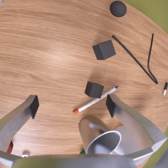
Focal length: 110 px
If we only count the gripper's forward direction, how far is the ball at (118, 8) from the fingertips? It's 10.1 cm.
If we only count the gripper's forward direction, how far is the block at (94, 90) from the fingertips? It's 5.8 cm.
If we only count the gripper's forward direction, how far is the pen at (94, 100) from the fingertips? It's 7.1 cm.
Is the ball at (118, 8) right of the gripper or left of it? Easy: right.
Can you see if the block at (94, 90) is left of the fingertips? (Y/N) N
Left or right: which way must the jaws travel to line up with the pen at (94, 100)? Right, no doubt.
